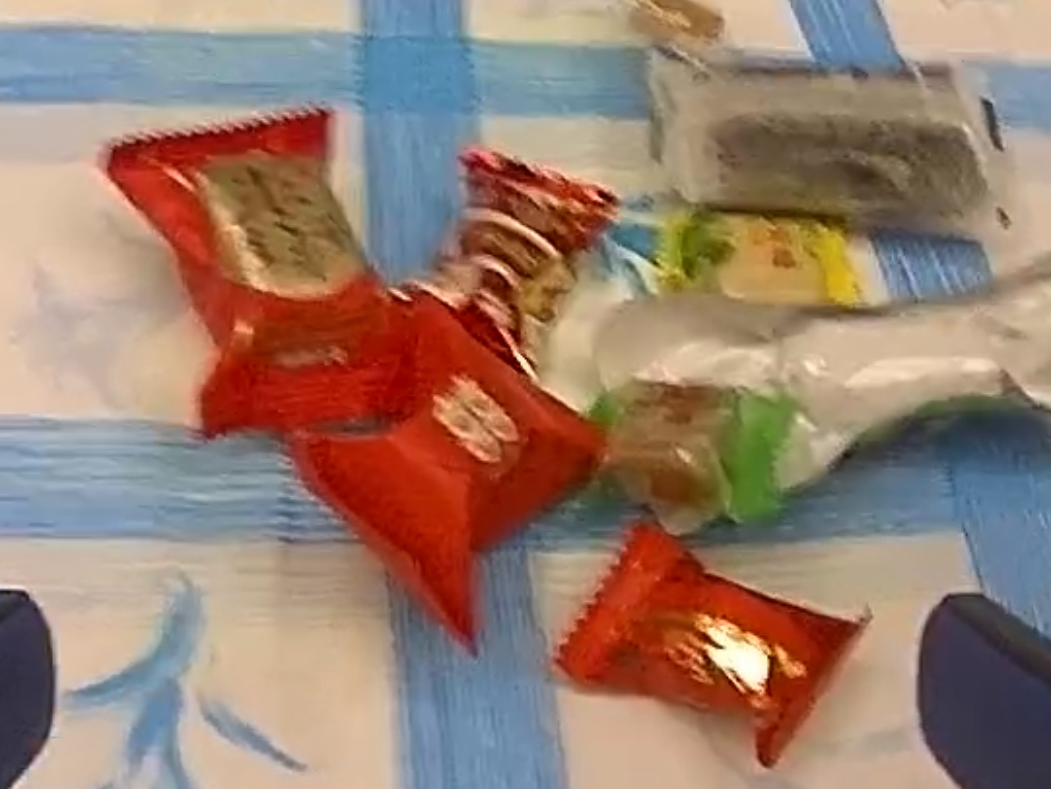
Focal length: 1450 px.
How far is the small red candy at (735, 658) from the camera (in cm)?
25.4
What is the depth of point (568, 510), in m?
0.270
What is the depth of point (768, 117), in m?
0.320
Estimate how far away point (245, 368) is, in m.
0.257
